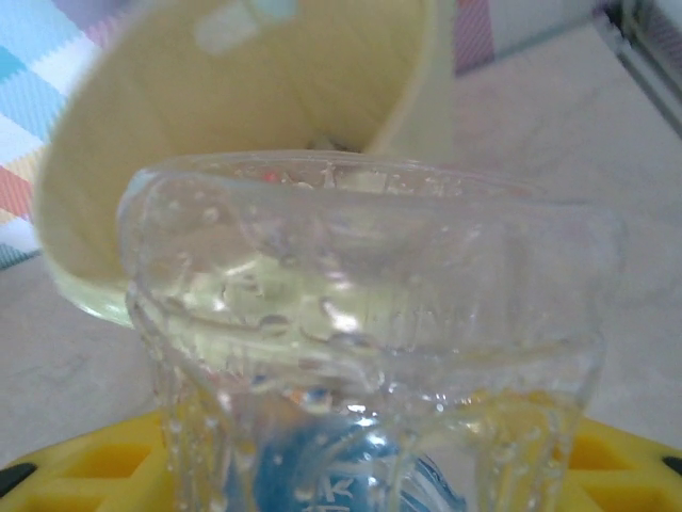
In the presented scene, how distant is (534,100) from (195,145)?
0.399 metres

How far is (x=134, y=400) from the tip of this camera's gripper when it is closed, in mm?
541

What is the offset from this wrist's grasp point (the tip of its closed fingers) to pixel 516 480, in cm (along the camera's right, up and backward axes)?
(2.7, -0.1, 2.6)

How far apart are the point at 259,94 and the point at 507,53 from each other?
0.371 m

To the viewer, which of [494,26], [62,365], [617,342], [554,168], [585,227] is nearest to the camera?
[617,342]

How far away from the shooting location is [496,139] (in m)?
0.500

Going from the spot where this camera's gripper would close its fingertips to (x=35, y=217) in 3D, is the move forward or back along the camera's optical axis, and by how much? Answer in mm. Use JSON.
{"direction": "forward", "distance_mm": 153}

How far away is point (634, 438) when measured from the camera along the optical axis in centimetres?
6.8

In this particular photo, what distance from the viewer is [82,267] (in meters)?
0.226

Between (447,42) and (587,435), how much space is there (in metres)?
0.180

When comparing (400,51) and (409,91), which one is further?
(400,51)

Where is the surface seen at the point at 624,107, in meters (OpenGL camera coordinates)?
(0.318, 0.165, -0.456)

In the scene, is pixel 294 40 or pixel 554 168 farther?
pixel 554 168

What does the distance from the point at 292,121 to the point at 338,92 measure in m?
0.057

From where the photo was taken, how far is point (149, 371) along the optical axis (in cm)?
55.2

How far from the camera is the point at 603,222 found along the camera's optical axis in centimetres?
40.5

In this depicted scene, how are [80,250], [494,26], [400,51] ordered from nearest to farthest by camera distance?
[80,250] → [400,51] → [494,26]

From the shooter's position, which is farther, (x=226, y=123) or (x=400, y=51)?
(x=226, y=123)

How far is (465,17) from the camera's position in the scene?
517 mm

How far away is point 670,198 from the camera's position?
39.7cm

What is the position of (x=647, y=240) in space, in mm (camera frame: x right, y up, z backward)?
(292, 16, -390)

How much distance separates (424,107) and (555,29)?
501 mm

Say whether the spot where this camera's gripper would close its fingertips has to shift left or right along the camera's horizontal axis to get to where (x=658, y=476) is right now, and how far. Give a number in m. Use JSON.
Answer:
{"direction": "right", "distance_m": 0.043}

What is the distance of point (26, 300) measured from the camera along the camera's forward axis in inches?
28.66

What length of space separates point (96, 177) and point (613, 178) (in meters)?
0.475

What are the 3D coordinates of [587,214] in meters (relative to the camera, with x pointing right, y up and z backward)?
(0.252, 0.043, -0.415)

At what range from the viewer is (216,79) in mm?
360
